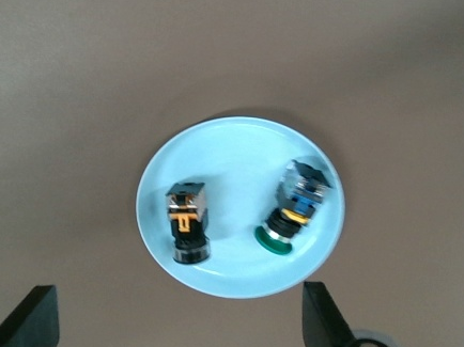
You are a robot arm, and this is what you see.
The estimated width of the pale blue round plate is seven inches.
